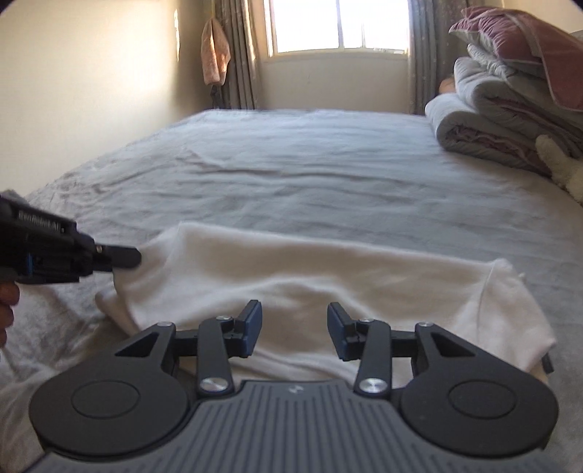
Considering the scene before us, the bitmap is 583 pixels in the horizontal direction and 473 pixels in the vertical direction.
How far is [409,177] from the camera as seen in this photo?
0.44 meters

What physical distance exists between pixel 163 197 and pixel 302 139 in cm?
44.3

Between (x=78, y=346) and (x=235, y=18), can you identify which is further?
(x=235, y=18)

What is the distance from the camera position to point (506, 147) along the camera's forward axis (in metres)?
0.52

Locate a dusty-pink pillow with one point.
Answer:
[528, 47]

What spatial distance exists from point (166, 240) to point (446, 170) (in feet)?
1.66

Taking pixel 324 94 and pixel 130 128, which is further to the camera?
pixel 324 94

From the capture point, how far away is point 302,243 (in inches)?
9.07

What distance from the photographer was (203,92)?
224.1 centimetres

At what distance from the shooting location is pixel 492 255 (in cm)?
24.7

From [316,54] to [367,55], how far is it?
0.46 m

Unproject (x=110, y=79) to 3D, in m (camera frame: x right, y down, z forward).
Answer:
(-1.289, -1.142, 1.320)

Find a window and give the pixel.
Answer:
[338, 26]

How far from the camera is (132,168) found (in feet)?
2.17

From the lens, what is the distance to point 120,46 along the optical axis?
1.28 meters

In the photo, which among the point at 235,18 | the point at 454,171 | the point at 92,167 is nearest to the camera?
the point at 454,171

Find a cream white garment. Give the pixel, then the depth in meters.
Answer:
(328, 276), 0.212 meters

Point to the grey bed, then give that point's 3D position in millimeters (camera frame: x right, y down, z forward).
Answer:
(328, 163), at (67, -154, 516)

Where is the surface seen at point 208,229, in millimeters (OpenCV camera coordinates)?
(-83, -12, 255)

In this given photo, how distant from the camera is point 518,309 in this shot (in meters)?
0.15

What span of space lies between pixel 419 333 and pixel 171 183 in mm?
529
